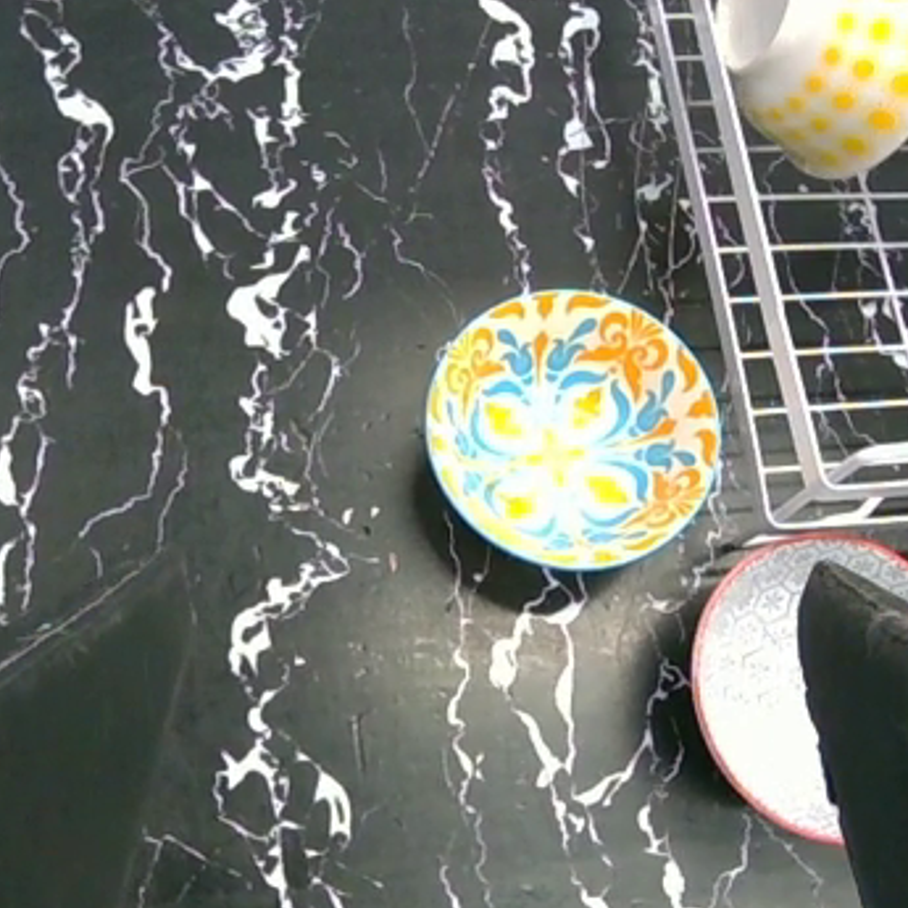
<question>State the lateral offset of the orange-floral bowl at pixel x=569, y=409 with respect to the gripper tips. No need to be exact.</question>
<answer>3cm to the right</answer>
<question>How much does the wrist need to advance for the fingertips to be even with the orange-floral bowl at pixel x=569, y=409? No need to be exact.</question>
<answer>About 23cm</answer>
